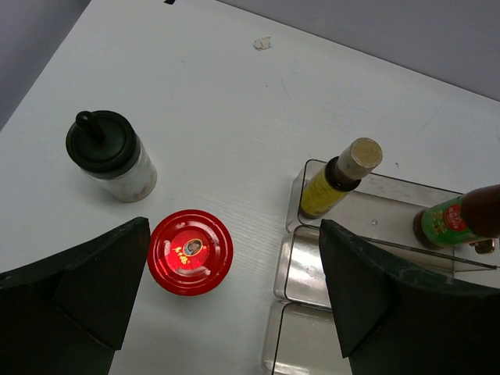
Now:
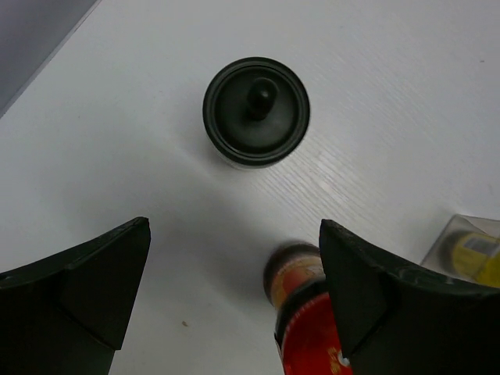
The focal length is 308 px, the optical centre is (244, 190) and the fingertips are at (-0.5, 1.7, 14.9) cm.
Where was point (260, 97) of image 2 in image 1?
[84, 120]
